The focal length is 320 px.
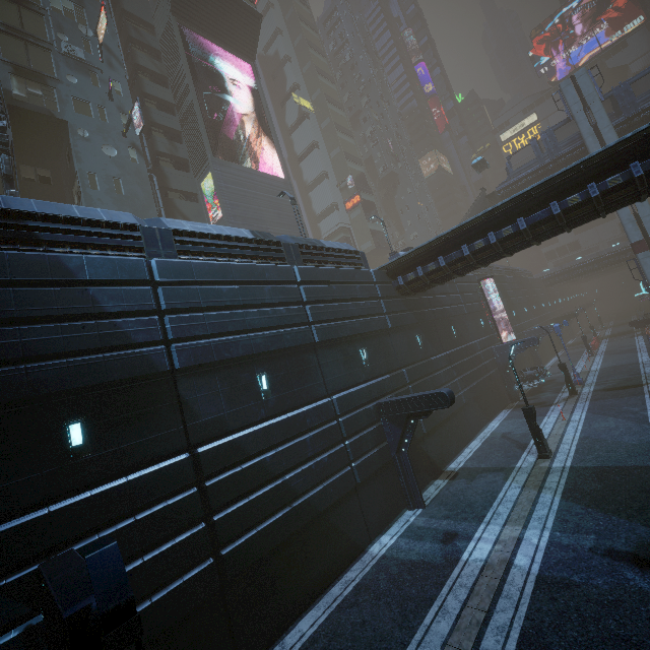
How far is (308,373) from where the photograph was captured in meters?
13.4

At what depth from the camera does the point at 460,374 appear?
22.9 meters

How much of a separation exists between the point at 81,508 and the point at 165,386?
3.28m

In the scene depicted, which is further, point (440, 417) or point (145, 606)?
point (440, 417)

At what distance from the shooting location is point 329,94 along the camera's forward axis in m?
60.3

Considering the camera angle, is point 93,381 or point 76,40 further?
point 76,40

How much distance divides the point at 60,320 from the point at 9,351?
4.12 ft

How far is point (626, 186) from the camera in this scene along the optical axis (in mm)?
12781

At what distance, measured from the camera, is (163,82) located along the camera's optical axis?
102ft

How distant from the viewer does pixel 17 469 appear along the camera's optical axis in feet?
22.7

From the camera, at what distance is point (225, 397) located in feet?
34.9

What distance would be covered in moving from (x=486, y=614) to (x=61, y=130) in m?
33.9

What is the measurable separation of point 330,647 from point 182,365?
28.5ft

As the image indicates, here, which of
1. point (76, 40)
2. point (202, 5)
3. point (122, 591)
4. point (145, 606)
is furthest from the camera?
point (202, 5)

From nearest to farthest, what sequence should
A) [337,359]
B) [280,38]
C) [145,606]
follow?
[145,606]
[337,359]
[280,38]

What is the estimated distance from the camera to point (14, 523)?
6.55 meters

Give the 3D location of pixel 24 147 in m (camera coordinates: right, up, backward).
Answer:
(-21.30, 12.58, -23.06)

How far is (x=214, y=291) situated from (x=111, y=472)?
5.98m

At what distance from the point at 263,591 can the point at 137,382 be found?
7.15 meters

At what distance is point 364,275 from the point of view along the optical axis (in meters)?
18.1

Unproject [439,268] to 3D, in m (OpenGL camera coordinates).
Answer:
(6.36, 3.14, -18.09)

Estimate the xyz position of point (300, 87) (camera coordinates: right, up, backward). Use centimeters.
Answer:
(-455, 4333, -5938)

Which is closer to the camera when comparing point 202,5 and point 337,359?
point 337,359
